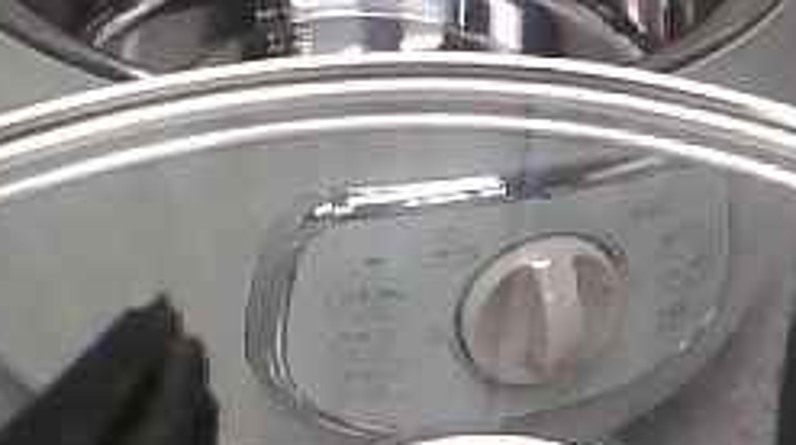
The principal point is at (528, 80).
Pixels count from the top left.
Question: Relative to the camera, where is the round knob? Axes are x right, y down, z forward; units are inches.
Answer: (0.1, 1.9, 13.7)

